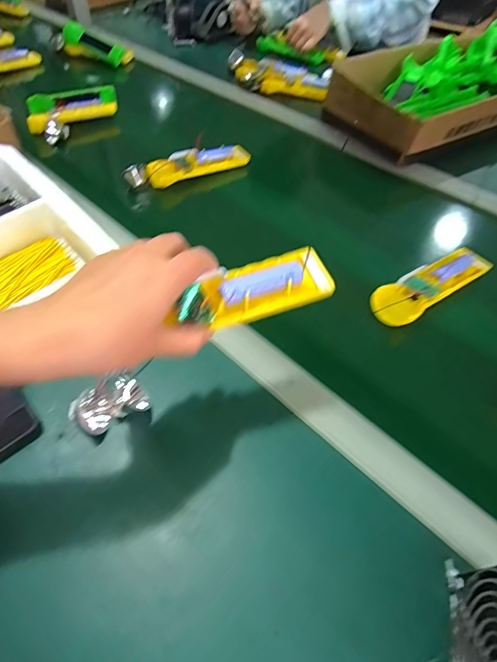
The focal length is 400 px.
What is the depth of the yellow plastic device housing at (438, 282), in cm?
48.1
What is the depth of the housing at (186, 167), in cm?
65.9
